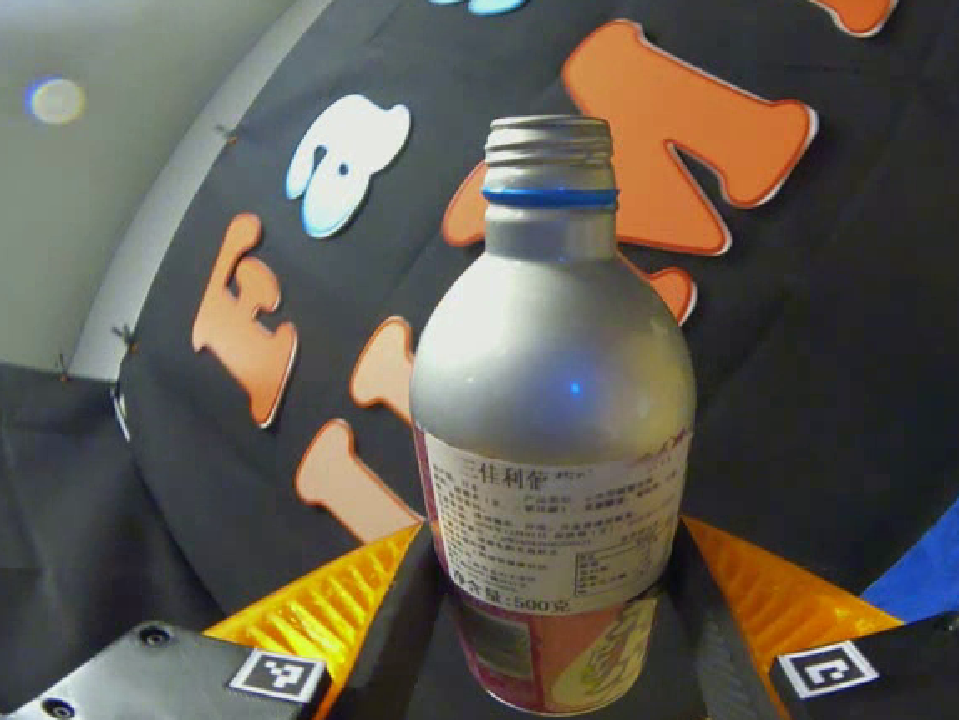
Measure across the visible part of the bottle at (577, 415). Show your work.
Real span ≈ 5.4 cm
Opposite edges: (413, 415), (692, 415)
Span in pixels = 692 - 413 = 279 px
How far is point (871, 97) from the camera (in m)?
0.445
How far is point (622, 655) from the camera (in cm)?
11.5
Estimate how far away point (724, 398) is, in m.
0.454
